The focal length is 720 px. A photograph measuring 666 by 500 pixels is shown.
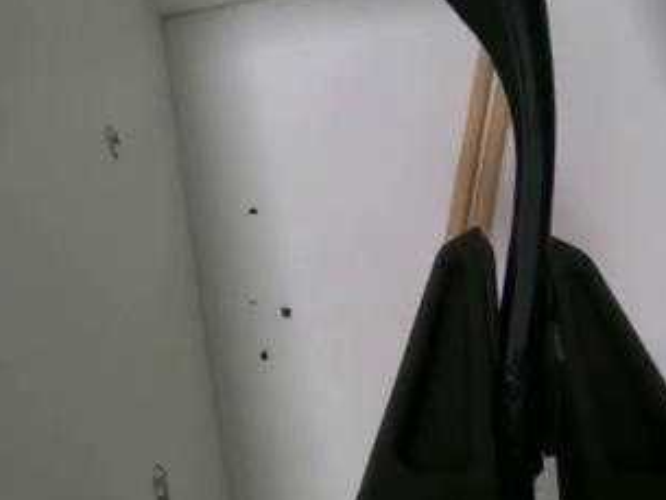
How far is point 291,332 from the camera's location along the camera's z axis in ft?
0.875

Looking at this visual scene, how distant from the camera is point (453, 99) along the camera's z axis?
0.904 ft

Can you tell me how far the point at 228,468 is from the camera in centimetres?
25.5

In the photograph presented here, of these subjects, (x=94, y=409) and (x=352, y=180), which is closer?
(x=94, y=409)

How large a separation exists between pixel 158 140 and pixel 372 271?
9.1 centimetres

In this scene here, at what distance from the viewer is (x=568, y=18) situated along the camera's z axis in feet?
0.939

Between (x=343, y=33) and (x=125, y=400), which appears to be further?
(x=343, y=33)

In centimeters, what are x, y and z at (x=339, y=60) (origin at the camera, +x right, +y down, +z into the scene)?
(0.4, -7.6, 29.3)

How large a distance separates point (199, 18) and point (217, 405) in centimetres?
15.9

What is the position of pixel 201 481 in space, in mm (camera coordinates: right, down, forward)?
(-40, 73, 233)

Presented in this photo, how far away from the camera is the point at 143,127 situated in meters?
0.262

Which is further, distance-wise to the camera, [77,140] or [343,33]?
[343,33]

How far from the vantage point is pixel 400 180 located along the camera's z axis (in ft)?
0.894

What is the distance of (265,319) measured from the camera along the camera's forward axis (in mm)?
270

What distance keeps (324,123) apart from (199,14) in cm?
7.4

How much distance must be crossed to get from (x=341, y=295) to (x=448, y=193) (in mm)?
55

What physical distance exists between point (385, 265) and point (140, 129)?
96mm

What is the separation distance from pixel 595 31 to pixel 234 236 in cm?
16.6

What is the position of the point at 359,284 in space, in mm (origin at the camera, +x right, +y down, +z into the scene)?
(11, 13, 266)

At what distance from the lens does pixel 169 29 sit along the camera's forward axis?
0.312m

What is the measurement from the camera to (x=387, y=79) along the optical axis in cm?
28.5
